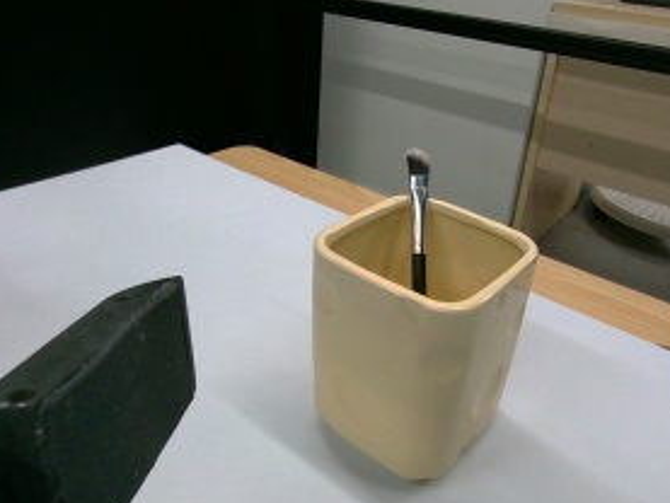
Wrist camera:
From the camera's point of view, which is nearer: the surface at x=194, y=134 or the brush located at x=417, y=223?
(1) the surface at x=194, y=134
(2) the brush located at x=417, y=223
2
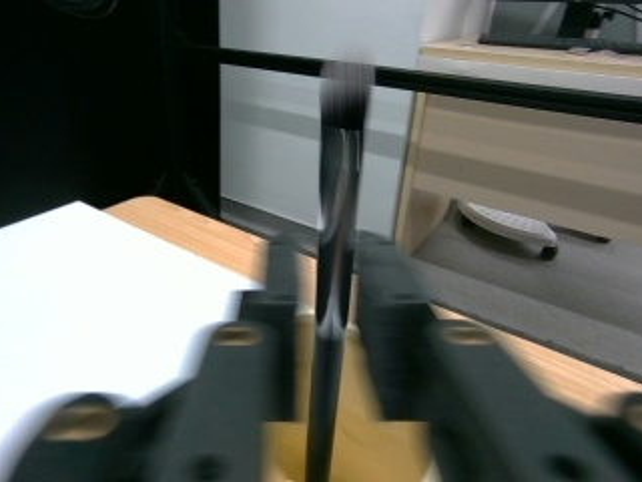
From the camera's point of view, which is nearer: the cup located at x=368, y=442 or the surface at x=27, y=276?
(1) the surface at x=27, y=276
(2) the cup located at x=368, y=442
2
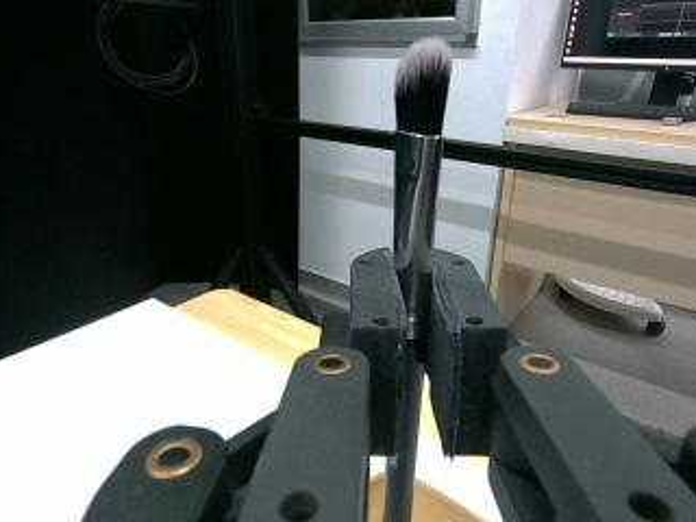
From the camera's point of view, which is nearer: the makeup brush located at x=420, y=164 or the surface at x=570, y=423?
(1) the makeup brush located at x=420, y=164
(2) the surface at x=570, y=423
2
